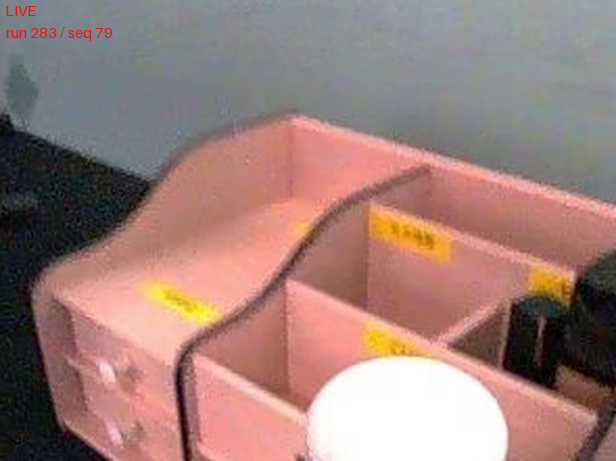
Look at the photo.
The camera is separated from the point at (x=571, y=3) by 47cm.
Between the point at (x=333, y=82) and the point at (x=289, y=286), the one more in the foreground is the point at (x=289, y=286).
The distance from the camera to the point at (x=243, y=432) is 34cm.
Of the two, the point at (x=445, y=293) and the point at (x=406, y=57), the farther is the point at (x=406, y=57).
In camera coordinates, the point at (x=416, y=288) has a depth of 41cm.
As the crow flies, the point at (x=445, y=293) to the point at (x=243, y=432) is 12cm.
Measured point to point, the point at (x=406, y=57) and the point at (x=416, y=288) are 21cm apart.
